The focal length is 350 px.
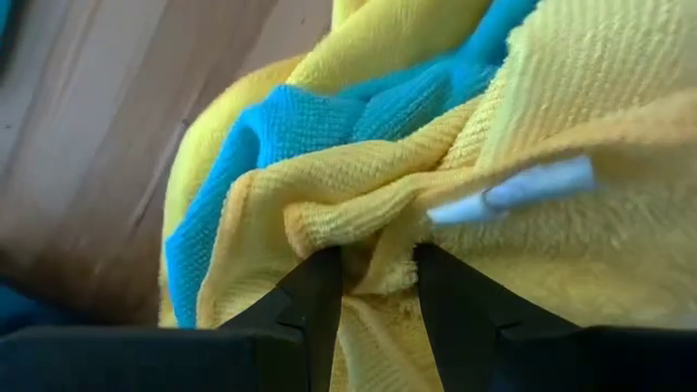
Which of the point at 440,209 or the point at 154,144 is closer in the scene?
the point at 440,209

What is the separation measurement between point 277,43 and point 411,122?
0.07 m

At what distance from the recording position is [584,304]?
0.307ft

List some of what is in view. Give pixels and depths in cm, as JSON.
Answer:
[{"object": "yellow towel", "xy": [376, 256], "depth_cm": 9.7}]

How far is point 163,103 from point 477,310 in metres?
0.14

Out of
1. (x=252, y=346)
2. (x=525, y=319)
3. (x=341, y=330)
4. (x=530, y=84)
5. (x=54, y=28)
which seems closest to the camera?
(x=252, y=346)

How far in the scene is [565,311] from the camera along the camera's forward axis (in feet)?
0.31

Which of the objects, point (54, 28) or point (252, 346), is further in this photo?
point (54, 28)

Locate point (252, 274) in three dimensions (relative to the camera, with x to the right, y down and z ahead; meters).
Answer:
(-0.028, 0.022, 0.101)

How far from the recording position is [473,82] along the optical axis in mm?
95

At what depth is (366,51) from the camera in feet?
0.33

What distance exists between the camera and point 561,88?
0.08 metres

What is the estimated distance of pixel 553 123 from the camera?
0.08m

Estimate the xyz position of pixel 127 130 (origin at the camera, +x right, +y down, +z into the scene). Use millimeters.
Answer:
(-90, -28, 142)

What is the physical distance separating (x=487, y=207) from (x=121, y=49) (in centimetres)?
14.5

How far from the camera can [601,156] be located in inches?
3.27

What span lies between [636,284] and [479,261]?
41 mm

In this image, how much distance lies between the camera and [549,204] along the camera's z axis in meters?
0.09
